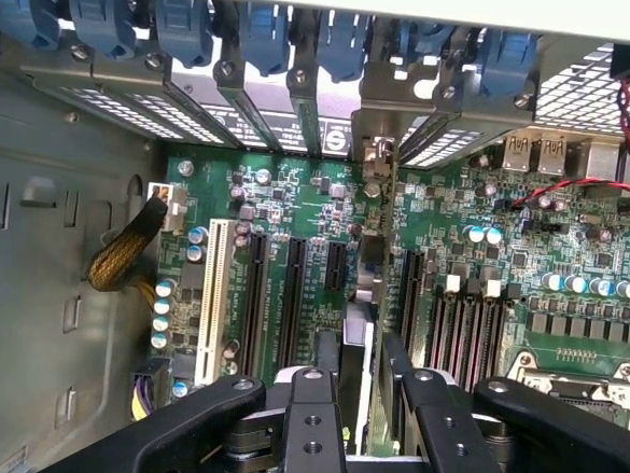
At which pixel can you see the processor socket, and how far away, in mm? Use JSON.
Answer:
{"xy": [591, 390], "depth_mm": 223}

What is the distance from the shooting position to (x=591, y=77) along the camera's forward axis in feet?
0.419

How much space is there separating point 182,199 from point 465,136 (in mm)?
146

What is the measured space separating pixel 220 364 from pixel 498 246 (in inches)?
6.35

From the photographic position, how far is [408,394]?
0.103 m

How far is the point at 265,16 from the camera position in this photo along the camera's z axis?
0.101 metres

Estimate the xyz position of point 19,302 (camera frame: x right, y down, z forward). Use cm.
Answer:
(-9.7, 2.2, 14.1)

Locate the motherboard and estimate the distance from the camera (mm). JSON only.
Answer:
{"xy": [284, 194], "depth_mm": 227}

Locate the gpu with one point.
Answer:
[358, 335]

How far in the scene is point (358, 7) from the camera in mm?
75

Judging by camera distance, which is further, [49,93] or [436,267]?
[436,267]

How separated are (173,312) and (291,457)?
169mm

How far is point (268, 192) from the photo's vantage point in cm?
22.7

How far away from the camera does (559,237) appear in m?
0.222

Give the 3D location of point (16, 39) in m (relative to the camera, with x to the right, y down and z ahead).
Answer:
(-0.079, -0.052, 0.113)

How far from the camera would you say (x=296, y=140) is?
190 mm

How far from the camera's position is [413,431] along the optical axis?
9.4 cm

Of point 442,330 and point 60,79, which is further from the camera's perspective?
point 442,330

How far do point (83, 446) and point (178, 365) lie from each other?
0.178ft

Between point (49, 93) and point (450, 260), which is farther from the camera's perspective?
point (450, 260)
